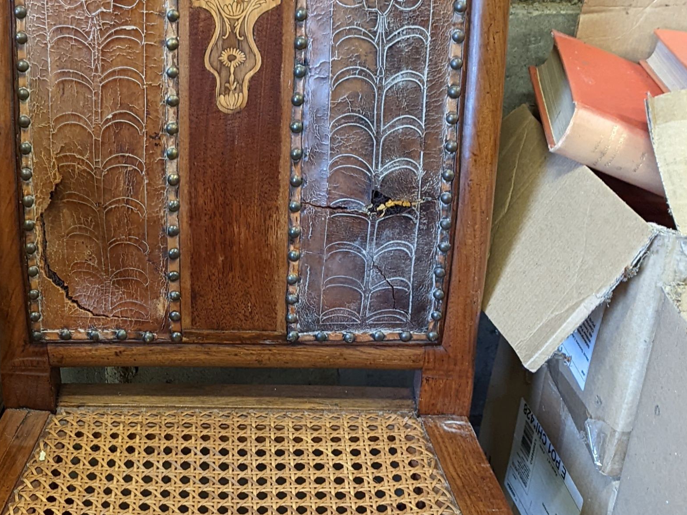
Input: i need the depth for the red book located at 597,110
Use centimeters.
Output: 90.8cm
